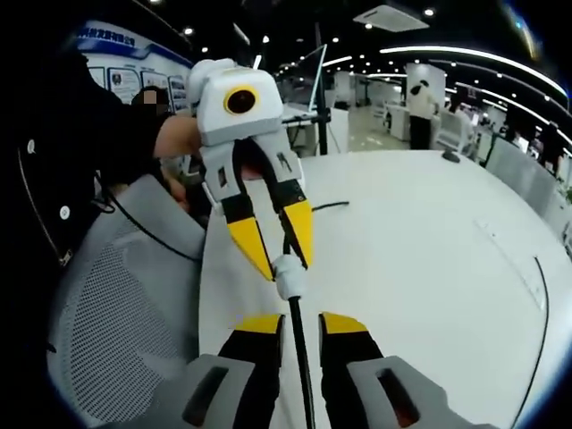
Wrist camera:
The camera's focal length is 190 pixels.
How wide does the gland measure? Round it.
1 in
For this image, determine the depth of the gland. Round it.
5 in
